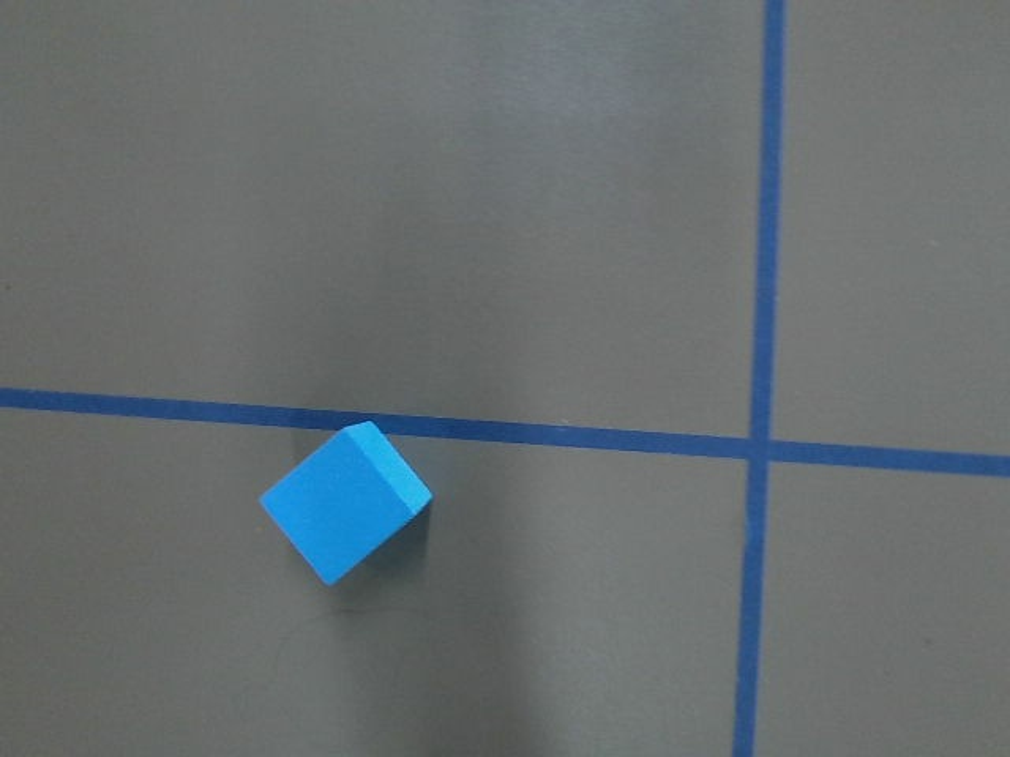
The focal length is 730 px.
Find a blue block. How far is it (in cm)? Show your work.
Position in the image: (352, 492)
Edge pixels: (310, 456), (381, 541)
Span in pixels = √((381 − 310)² + (541 − 456)²) = 111 px
Actual span ≈ 4.7 cm
Distance from the camera = focal length × actual span / span in pixels = 730 × 4.7 / 111 = 30.9 cm
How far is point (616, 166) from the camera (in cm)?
35.8
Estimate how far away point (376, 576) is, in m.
0.363
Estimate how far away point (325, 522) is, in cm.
30.7
